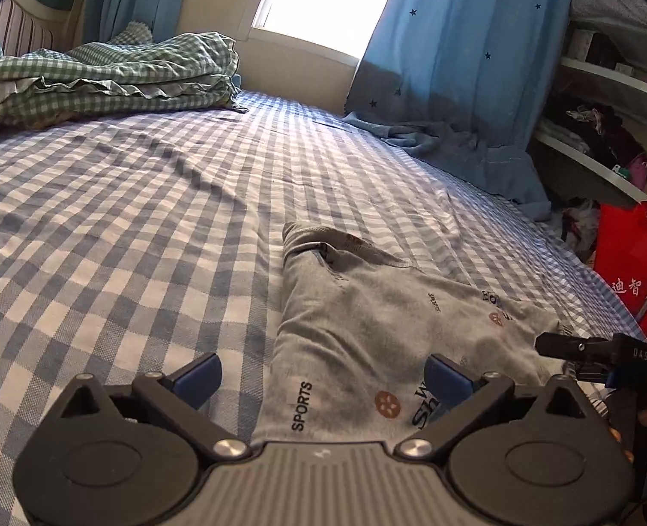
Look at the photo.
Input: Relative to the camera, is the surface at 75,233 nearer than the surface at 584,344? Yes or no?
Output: no
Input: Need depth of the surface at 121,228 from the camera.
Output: Looks like 23.1 centimeters.
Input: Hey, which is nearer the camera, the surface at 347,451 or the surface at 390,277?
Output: The surface at 347,451 is closer to the camera.
